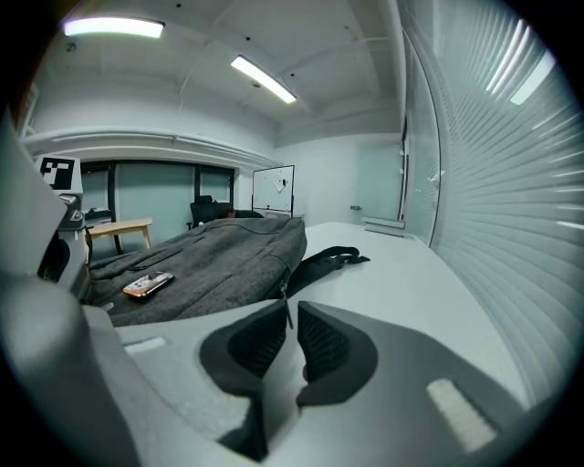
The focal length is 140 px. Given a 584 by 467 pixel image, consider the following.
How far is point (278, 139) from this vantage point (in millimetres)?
3650

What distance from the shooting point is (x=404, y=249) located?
0.431 meters

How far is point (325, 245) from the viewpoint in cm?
44.1

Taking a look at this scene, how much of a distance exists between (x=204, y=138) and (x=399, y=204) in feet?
12.569

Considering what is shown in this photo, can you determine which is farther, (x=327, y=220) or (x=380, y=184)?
(x=327, y=220)

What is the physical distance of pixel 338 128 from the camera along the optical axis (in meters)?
2.607

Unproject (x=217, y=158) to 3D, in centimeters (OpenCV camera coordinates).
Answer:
(-166.2, -163.4, 259.3)

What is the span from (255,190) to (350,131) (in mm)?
2615

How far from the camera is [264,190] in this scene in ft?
10.454

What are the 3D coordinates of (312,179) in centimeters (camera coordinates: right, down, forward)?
(46.1, -128.2, 317.0)

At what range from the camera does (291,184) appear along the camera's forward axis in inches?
106.22

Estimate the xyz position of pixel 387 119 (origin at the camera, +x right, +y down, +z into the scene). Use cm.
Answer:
(187.9, -227.3, 196.1)

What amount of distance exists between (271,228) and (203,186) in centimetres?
349.3

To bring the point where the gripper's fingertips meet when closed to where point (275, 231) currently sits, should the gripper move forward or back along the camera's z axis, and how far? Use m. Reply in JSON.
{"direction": "forward", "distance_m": 0.168}

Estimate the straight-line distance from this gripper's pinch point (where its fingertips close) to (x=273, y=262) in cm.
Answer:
4.4

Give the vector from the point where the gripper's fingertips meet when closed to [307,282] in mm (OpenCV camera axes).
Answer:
(30, 30, 115)

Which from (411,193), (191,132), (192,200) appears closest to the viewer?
(411,193)

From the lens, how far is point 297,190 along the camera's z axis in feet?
11.318

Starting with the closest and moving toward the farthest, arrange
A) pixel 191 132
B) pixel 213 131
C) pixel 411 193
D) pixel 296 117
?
pixel 411 193 < pixel 191 132 < pixel 213 131 < pixel 296 117

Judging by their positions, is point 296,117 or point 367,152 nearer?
point 367,152

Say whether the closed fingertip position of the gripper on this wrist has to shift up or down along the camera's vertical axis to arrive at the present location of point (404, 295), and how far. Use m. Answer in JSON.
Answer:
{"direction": "down", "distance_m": 0.054}

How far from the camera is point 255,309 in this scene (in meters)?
0.086

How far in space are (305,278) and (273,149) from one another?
14.499ft

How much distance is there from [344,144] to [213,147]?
273.5 centimetres

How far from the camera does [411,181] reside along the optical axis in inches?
46.78

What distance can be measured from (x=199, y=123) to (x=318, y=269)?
3472mm

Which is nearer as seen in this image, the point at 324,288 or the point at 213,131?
the point at 324,288
